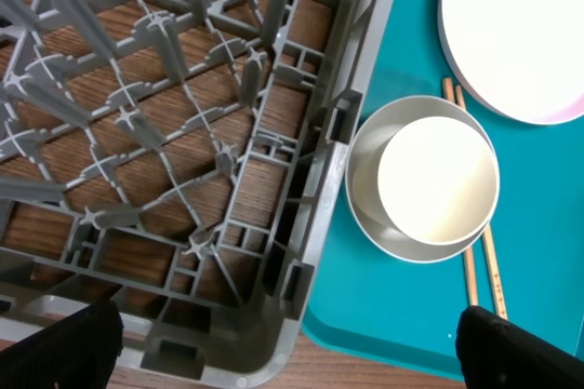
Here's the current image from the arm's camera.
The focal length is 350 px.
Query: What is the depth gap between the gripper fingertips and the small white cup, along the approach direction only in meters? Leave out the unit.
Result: 0.121
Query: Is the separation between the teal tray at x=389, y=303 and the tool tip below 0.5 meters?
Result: yes
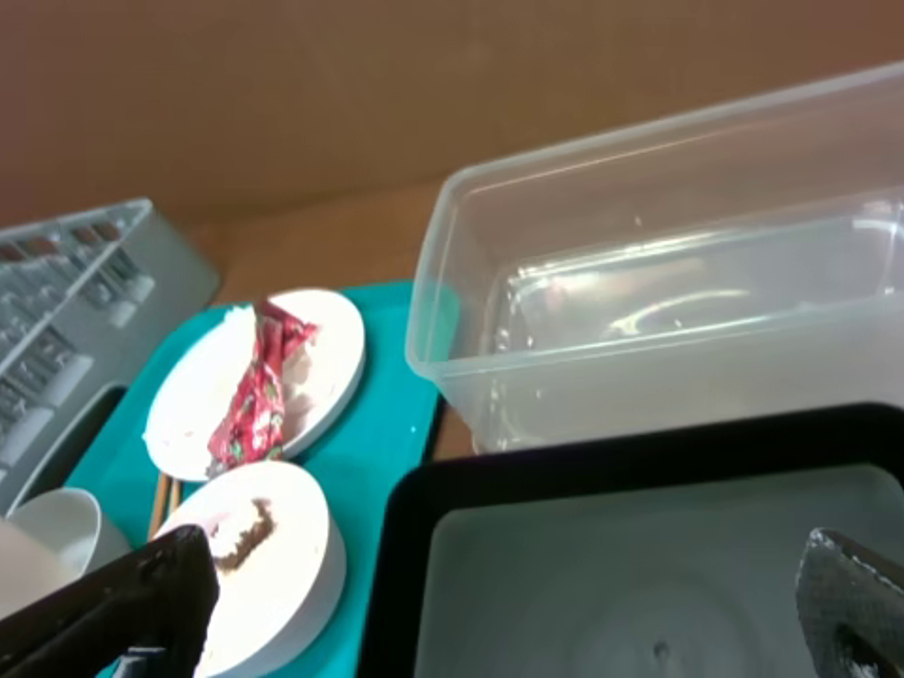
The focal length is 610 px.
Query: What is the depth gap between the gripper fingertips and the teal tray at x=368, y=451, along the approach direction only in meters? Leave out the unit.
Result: 0.275
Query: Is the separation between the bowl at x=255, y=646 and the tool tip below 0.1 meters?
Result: no
